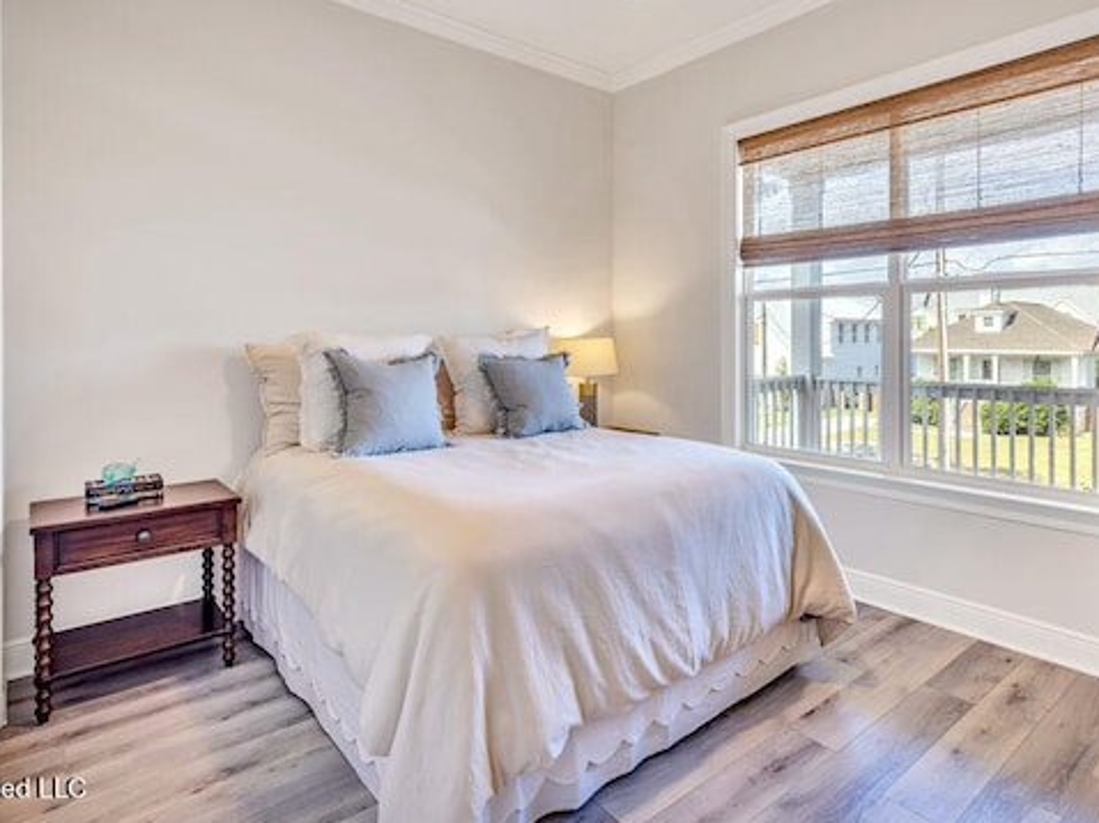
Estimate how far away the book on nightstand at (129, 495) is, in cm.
229.2
